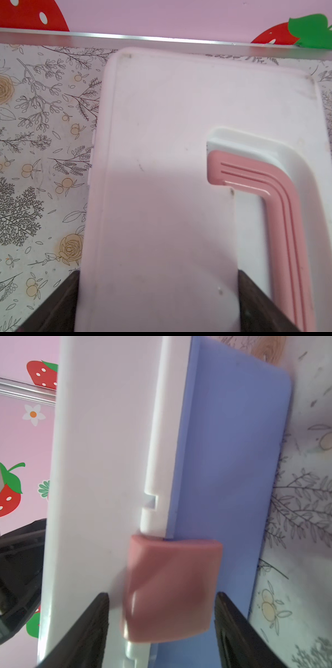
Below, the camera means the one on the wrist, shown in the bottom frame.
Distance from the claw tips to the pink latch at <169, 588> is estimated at 1cm.
